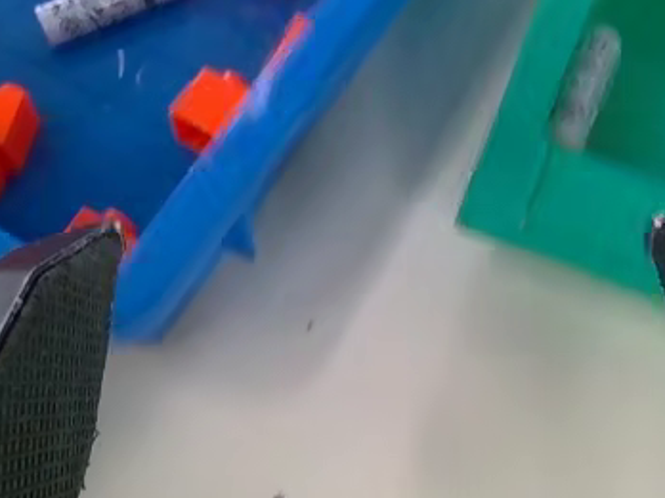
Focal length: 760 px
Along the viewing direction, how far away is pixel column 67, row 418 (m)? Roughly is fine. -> 0.08 meters.
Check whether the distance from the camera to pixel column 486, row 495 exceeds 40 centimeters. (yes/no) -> No.
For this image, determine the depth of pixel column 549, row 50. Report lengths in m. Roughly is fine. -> 0.18 meters.
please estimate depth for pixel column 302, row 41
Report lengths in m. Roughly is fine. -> 0.18 meters.
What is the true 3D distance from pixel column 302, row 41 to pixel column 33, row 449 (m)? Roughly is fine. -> 0.13 meters.
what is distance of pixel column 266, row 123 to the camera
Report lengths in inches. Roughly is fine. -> 7 inches.
